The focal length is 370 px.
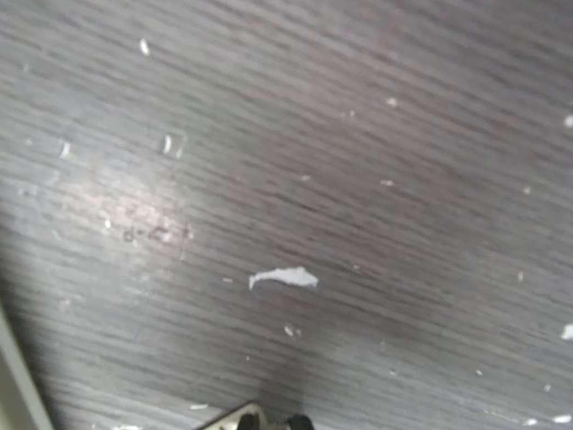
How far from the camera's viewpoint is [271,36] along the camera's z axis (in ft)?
0.228

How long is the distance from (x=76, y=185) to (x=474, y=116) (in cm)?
8.3

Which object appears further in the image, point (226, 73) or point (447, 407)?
point (447, 407)

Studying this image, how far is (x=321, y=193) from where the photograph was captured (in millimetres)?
80

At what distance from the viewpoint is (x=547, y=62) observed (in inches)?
2.85

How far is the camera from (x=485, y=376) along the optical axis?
98 mm

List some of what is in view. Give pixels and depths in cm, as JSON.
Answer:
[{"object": "tabletop", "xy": [399, 146], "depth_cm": 7.7}]

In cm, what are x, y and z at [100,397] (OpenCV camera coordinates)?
(-5.1, 4.6, 9.8)

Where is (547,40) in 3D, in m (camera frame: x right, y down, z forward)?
(0.048, -0.030, 0.071)

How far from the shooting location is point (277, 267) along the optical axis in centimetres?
8.6

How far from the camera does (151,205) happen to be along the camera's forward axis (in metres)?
0.080

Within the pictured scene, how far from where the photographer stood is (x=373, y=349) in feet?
0.309

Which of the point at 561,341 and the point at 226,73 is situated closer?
the point at 226,73

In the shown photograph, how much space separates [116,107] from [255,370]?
0.221 feet

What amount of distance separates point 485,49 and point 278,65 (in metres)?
0.039

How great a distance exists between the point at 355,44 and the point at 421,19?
12 millimetres

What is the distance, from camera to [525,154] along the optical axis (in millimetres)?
78
